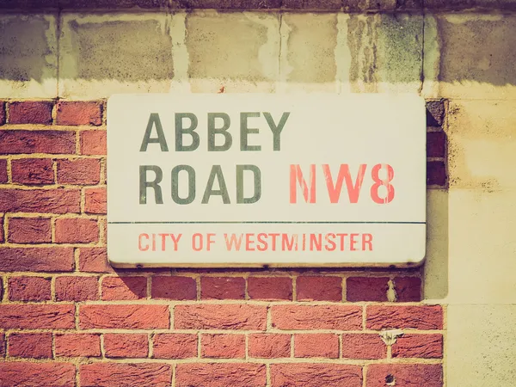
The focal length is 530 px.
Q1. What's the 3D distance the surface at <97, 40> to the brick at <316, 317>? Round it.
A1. approx 3 feet

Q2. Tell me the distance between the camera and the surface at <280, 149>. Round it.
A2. Maybe 4 feet.

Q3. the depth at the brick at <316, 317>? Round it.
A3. I'd estimate 4 feet.

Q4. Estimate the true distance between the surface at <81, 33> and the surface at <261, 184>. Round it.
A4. roughly 2 feet

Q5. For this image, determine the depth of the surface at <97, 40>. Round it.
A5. It's 4 feet away.

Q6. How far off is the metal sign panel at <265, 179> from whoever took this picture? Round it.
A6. The camera is 4 feet from the metal sign panel at <265, 179>.

